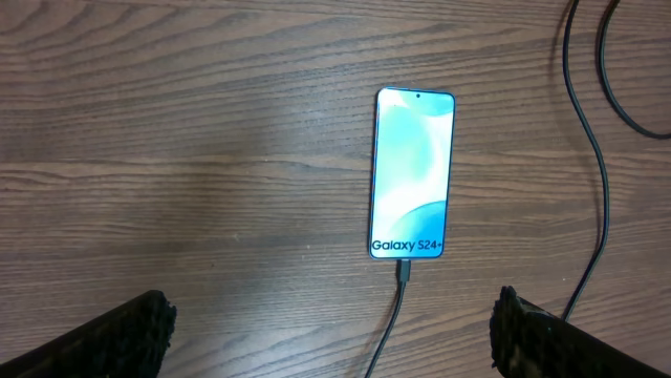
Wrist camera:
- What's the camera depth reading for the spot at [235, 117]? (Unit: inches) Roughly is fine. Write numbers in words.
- Eleven inches
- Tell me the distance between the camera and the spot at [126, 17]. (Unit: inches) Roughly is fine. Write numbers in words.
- Ten inches
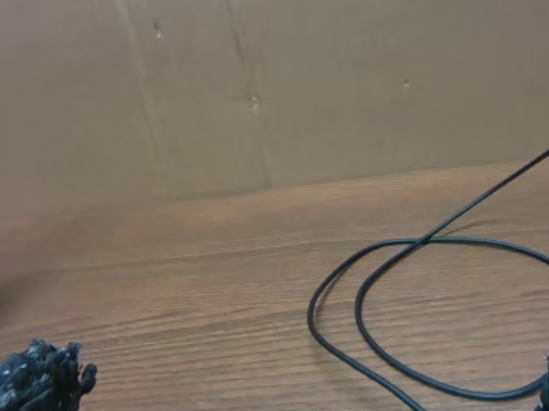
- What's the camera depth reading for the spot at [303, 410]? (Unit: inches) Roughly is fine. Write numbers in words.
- Thirteen inches
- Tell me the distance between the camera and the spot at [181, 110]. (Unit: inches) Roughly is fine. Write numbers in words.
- Twenty-six inches
